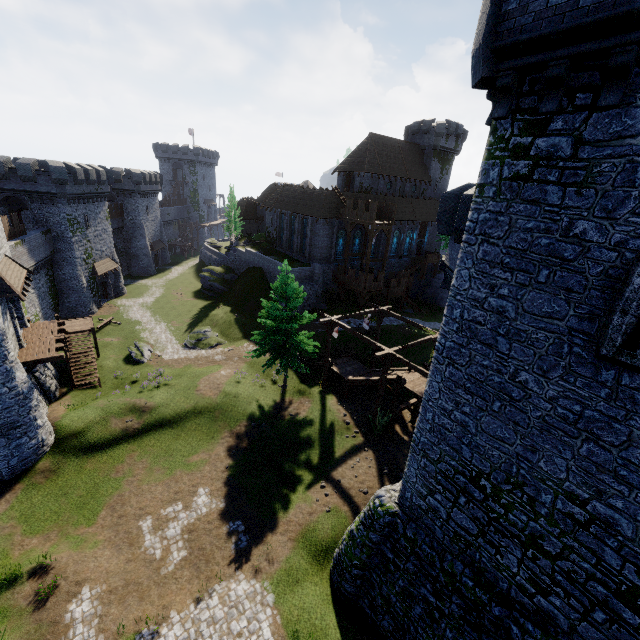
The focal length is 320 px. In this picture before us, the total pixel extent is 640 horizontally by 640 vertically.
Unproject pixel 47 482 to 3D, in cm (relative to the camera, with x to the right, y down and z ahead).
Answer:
(-1566, 934, 1839)

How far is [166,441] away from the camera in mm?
22266

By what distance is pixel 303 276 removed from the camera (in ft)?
132

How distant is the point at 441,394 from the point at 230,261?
48.7 metres

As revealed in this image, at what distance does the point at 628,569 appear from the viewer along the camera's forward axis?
6.87 m

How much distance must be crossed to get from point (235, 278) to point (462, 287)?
4621cm

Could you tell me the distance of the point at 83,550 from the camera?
1499 cm

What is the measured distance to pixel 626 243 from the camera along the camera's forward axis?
6.08m

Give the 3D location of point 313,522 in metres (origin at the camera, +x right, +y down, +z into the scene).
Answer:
(-0.35, 10.78, 17.03)

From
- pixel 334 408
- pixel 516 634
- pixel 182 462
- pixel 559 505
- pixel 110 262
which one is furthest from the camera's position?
pixel 110 262

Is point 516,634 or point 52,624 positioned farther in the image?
point 52,624

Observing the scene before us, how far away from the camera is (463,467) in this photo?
9.76 m

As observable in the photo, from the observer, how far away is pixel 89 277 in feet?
133

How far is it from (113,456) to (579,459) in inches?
947

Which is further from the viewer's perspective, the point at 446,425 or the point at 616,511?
the point at 446,425

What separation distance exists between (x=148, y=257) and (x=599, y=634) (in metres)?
65.0

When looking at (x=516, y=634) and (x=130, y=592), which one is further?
(x=130, y=592)

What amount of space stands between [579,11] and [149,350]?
36.1 m

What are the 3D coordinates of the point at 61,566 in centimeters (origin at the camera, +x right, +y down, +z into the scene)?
(-1145, 1092, 1418)

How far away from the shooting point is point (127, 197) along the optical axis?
5316 cm

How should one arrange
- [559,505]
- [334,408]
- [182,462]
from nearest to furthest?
[559,505] → [182,462] → [334,408]

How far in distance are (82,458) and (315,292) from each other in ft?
93.5

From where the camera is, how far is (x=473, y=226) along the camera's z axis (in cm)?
840
